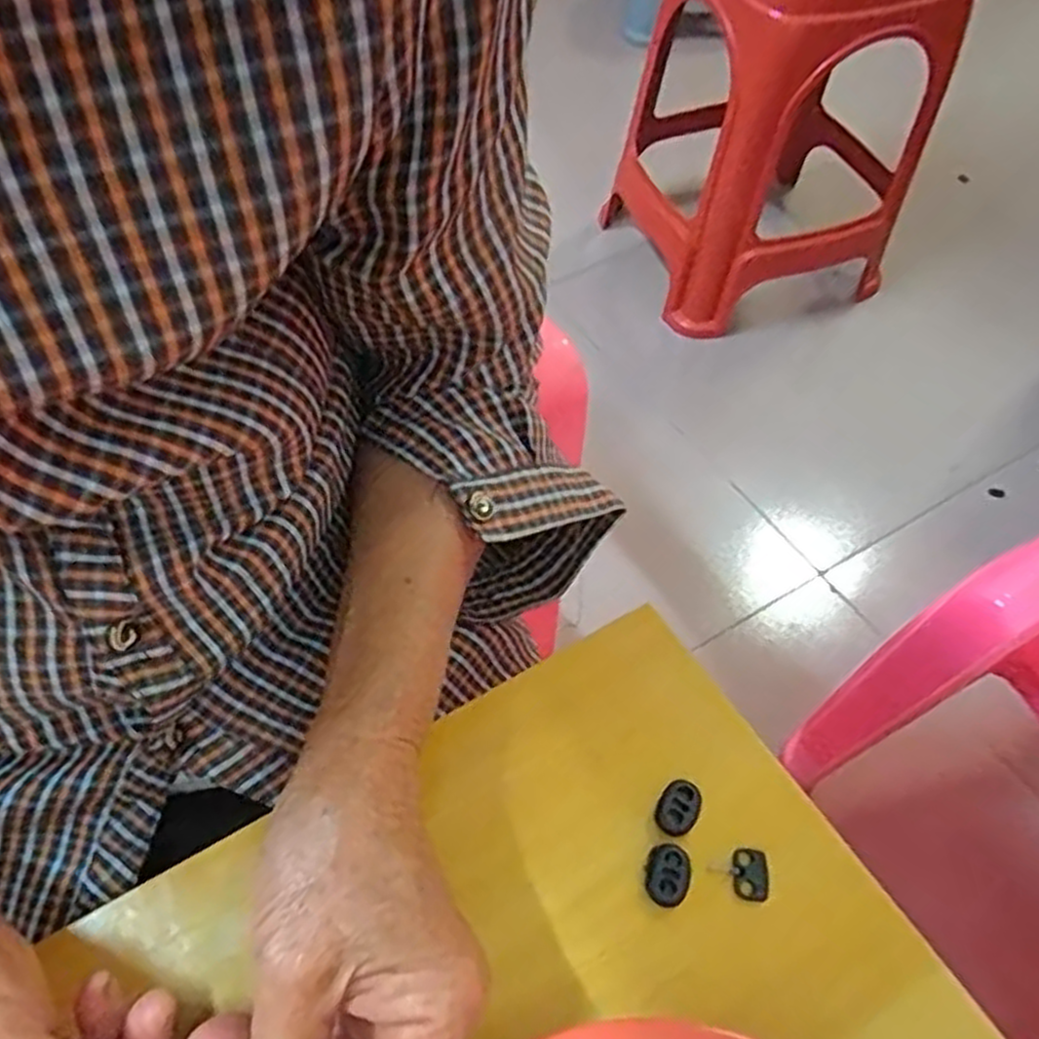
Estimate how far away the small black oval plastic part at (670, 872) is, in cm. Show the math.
Opposite edges: (667, 842), (667, 909)
Actual span: about 2.5 cm
Apparent span = 909 - 842 = 67 px
Focal length: about 780 px
Distance = focal length * actual span / apparent span = 780 * 2.5 / 67 = 29.1 cm
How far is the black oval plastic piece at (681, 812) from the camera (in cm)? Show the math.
Opposite edges: (677, 779), (677, 838)
Actual span: about 2.3 cm
Apparent span = 838 - 779 = 59 px
Distance = focal length * actual span / apparent span = 780 * 2.3 / 59 = 30.4 cm
